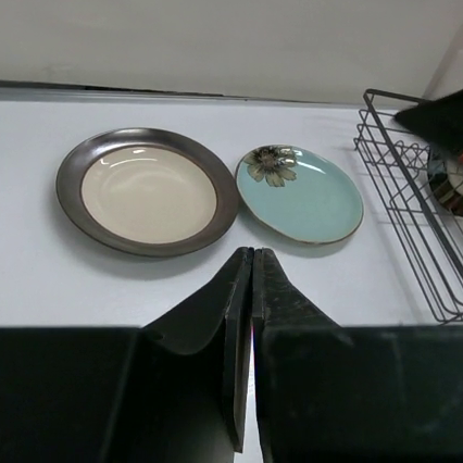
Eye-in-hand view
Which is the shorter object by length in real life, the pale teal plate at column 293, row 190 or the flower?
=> flower
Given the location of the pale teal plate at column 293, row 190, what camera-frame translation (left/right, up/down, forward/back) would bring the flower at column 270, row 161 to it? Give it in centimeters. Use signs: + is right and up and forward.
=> (4, -5, -2)
